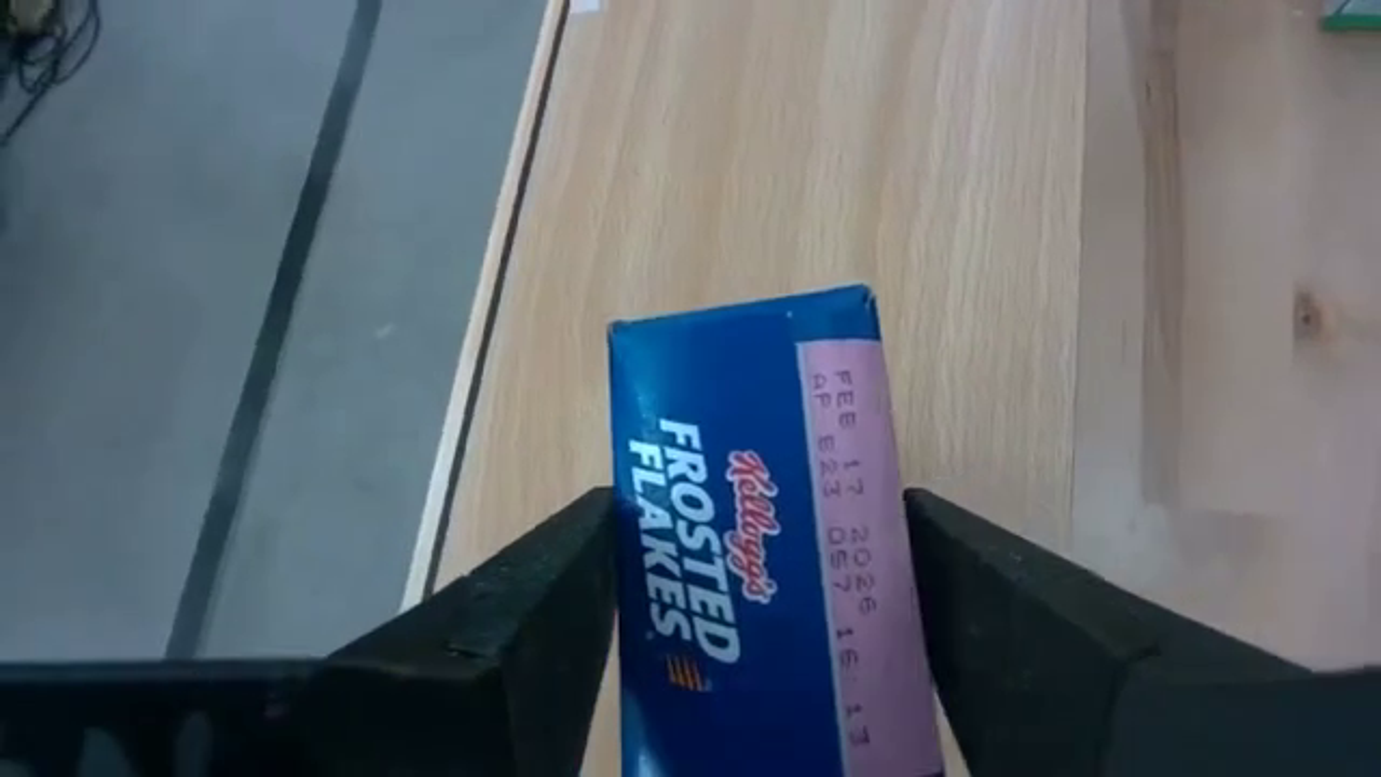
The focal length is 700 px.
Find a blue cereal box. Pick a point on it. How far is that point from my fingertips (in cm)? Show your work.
Where the fingertips would meet: pixel (761, 517), depth ~ 11.0 cm
Blue cereal box: pixel (773, 670), depth ~ 8.6 cm
Forward = object depth - fingertip depth = 8.6 - 11.0 = -2.4 cm
Right of the fingertips ~ -0.1 cm
Down from the fingertips ~ 1.5 cm
Total distance = sqrt(forward**2 + right**2 + down**2) = sqrt((-2.4)**2 + (-0.1)**2 + 1.5**2) = 2.8 cm
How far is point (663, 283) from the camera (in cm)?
24.3
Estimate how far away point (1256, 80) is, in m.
0.252
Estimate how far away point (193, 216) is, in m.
1.617
